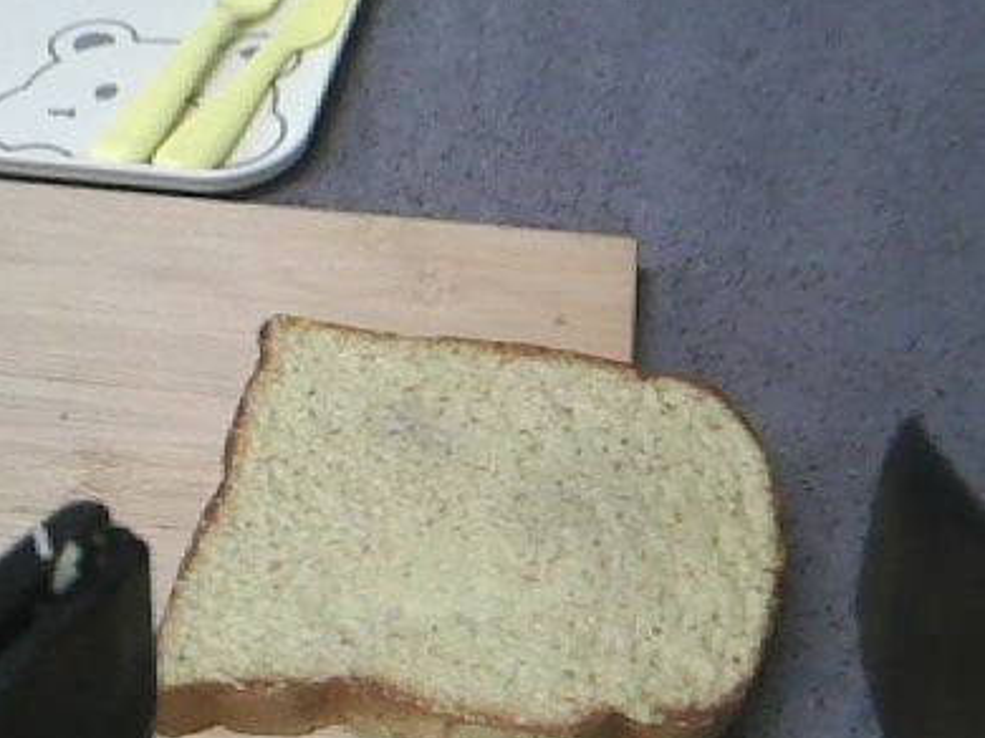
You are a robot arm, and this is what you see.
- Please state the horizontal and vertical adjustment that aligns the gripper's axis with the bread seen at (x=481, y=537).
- left: 2 millimeters, down: 106 millimeters
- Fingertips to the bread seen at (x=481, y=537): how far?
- approx. 196 millimeters
